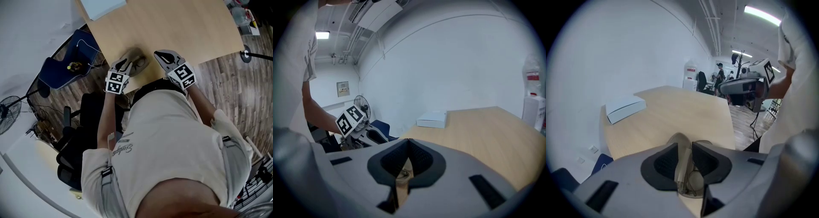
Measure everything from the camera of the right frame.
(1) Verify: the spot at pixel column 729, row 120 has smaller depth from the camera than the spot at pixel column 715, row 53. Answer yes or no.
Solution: yes
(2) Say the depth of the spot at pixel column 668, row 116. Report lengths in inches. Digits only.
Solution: 14.1
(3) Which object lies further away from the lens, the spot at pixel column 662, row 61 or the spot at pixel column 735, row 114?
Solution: spot at pixel column 735, row 114
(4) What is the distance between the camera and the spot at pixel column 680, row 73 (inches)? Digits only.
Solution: 54.9
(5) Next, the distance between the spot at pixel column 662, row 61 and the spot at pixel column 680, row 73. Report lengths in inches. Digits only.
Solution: 23.9
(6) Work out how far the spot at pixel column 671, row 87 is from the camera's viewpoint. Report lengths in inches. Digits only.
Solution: 38.0
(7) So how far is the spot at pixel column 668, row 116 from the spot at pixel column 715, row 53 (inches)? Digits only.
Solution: 228.0
